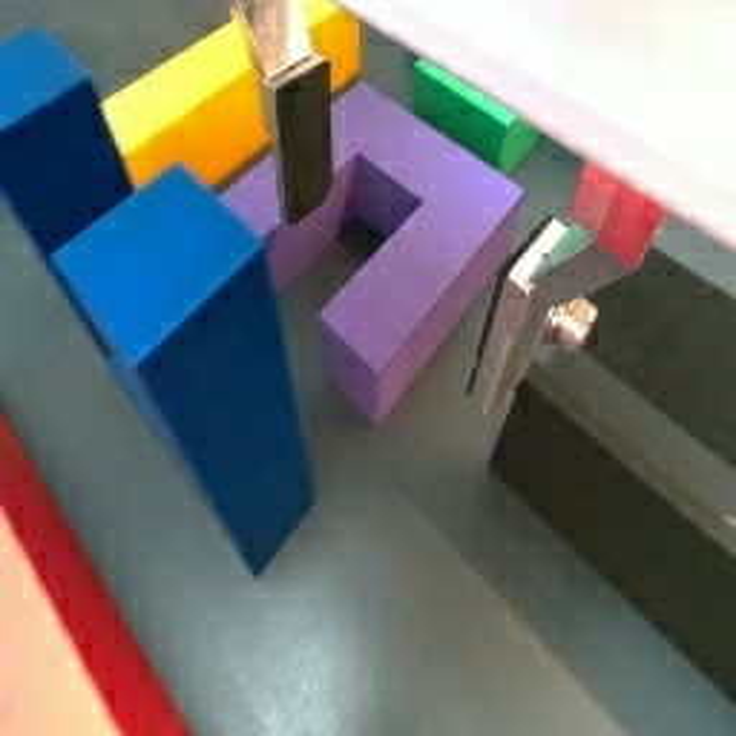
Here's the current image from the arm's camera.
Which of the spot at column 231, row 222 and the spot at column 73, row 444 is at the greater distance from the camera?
The spot at column 73, row 444.
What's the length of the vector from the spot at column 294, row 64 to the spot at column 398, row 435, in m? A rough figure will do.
0.11 m.
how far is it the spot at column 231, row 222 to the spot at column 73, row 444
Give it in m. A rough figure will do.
0.14 m.
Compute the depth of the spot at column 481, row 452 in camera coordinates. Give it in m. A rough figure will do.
0.18 m.
